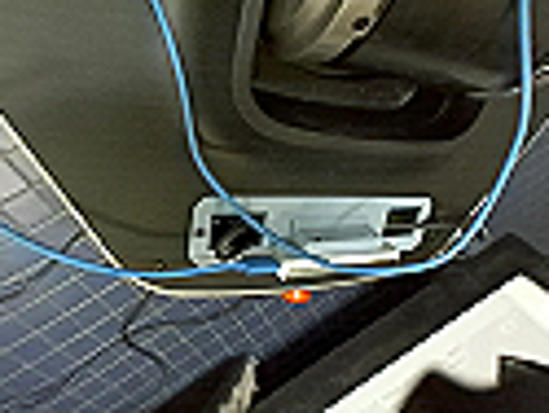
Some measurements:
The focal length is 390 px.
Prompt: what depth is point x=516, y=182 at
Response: Roughly 38.9 inches.

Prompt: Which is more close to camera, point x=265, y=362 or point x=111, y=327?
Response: Point x=111, y=327.

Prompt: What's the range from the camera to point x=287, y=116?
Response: Roughly 9.9 inches.

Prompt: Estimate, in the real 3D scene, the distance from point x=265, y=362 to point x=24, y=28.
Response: Roughly 32.2 inches.

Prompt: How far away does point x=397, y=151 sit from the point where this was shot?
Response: Roughly 10.9 inches.

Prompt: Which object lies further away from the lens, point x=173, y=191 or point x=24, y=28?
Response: Point x=173, y=191.

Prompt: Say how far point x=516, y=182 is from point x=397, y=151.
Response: Roughly 35.2 inches.

